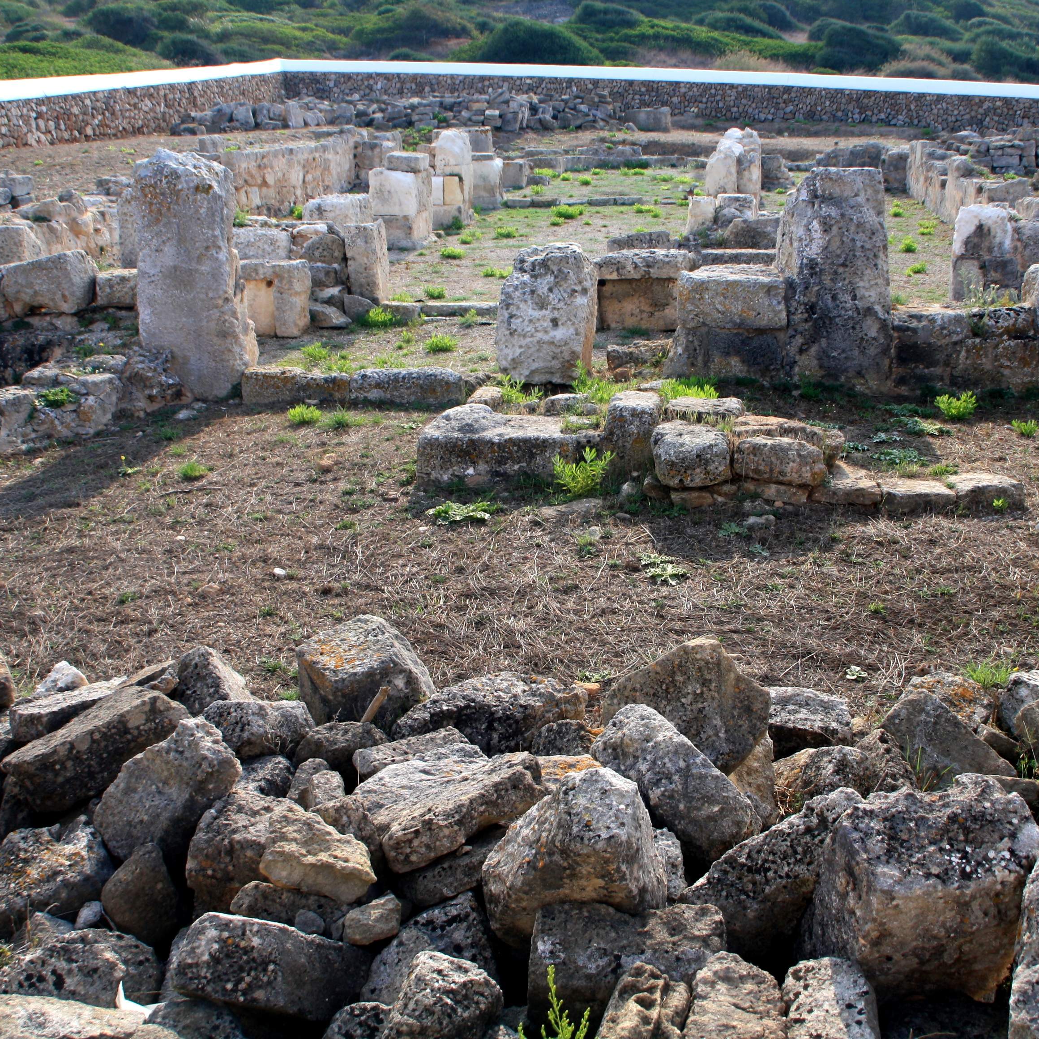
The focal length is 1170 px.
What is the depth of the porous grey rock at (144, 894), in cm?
392.6
